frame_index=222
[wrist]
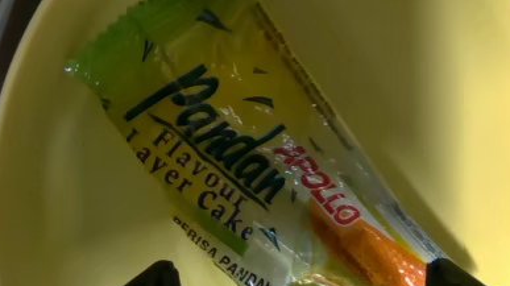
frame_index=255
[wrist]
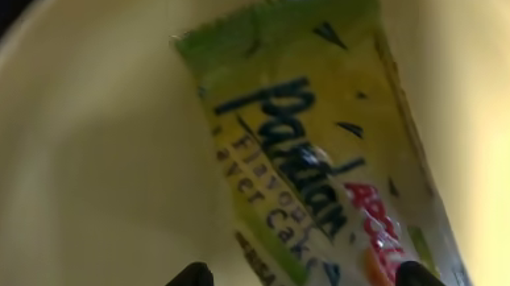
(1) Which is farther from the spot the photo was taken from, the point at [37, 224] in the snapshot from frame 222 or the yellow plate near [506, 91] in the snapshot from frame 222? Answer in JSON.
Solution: {"value": "yellow plate near [506, 91] in the snapshot from frame 222"}
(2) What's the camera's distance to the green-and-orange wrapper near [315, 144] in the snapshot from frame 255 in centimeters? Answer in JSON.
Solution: {"value_cm": 9.4}
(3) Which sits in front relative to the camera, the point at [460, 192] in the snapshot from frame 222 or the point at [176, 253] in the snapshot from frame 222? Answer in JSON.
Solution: {"value": "point at [176, 253] in the snapshot from frame 222"}
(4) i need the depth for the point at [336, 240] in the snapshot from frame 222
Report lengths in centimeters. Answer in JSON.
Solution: {"value_cm": 11.5}
